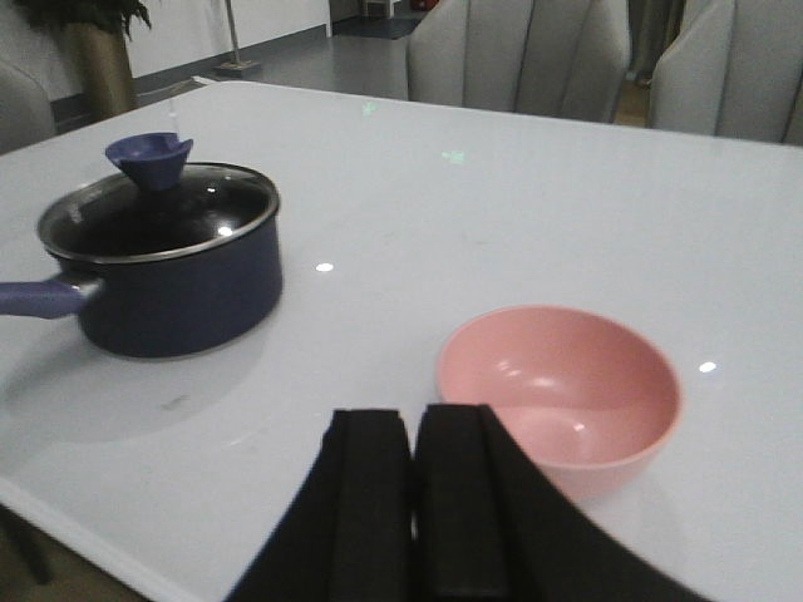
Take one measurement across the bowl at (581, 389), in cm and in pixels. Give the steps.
Real size ~ 13.1 cm
Edge pixels: (476, 317), (654, 454)
Size in pixels = sqrt((654 - 476)**2 + (454 - 317)**2) = 225 px
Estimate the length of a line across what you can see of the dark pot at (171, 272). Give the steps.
Real size ~ 12.5 cm
Edge pixels: (136, 186), (144, 356)
Size in pixels = sqrt((144 - 136)**2 + (356 - 186)**2) = 170 px
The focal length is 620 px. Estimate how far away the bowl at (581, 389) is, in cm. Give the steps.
Depth = focal length * real size / size in pixels = 620 * 13.1 / 225 = 36.1 cm
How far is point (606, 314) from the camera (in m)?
0.502
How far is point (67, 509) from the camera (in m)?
0.343
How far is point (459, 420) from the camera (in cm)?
10.5
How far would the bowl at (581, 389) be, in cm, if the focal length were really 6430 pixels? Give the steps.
Depth = focal length * real size / size in pixels = 6430 * 13.1 / 225 = 374.4 cm
